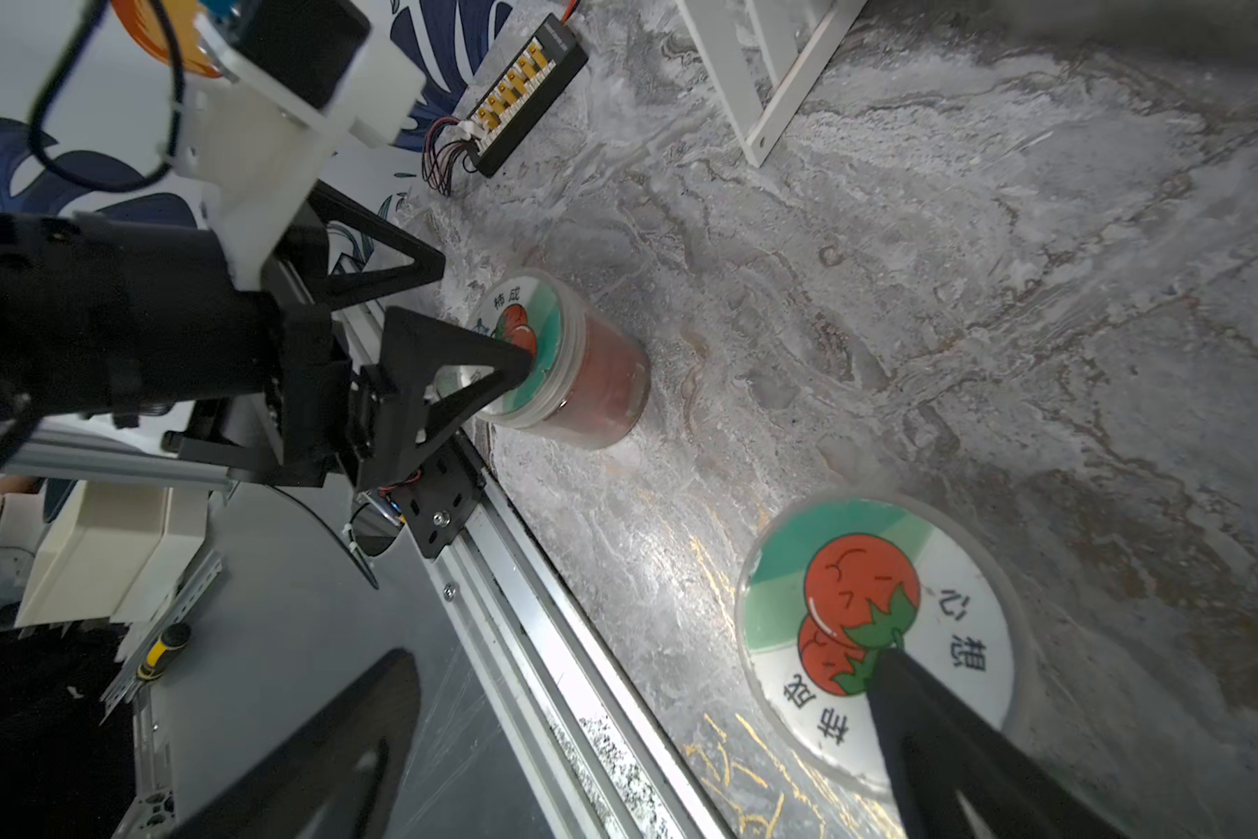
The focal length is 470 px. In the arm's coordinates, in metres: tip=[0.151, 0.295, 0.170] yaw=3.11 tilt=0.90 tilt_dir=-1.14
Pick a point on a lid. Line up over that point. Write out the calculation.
Lid: pixel (859, 578)
Spot straight below the gripper: (761, 637)
Error right in the image ≈ 0.032 m
Error up in the image ≈ 0.018 m
Image right, in the arm's axes = (cos(yaw), sin(yaw)) = (cos(3.11), sin(3.11)) = (-1.000, 0.032)
Image up, in the arm's axes = (-sin(yaw), cos(yaw)) = (-0.032, -1.000)
Move = error right * image right + error up * image up = 0.032 * (-1.000, 0.032) + 0.018 * (-0.032, -1.000) = (-0.033, -0.017) m
Target = tip + move = (0.151, 0.295) + (-0.033, -0.017) = (0.118, 0.278) m
Length of the move = sqrt((-0.033)^2 + (-0.017)^2) = 0.037 m
Already lined up (within 0.02 m)? 0.037 >= 0.02, so no
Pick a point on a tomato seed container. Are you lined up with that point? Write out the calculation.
Tomato seed container: pixel (580, 400)
Spot straight below the gripper: (761, 637)
Error right in the image ≈ -0.103 m
Error up in the image ≈ 0.104 m
Image right, in the arm's axes = (cos(yaw), sin(yaw)) = (cos(3.11), sin(3.11)) = (-1.000, 0.032)
Image up, in the arm's axes = (-sin(yaw), cos(yaw)) = (-0.032, -1.000)
Move = error right * image right + error up * image up = -0.103 * (-1.000, 0.032) + 0.104 * (-0.032, -1.000) = (0.100, -0.107) m
Target = tip + move = (0.151, 0.295) + (0.100, -0.107) = (0.251, 0.188) m
Length of the move = sqrt(0.100^2 + (-0.107)^2) = 0.146 m
Lined up (within 0.02 m)? 0.146 >= 0.02, so no
